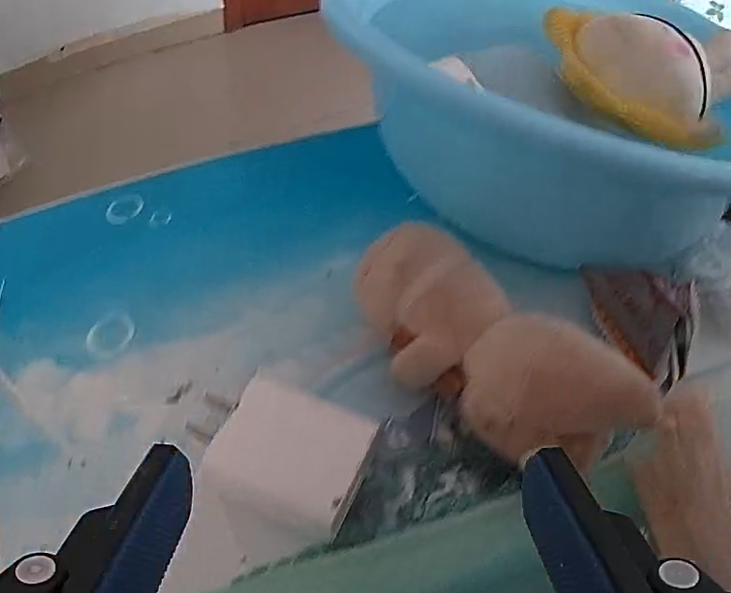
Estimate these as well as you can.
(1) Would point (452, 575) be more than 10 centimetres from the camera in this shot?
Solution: yes
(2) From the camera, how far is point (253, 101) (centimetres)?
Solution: 132.9 centimetres
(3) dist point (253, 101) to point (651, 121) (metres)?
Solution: 1.230 metres
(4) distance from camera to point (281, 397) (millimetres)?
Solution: 179 millimetres
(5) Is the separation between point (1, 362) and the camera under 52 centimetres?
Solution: yes
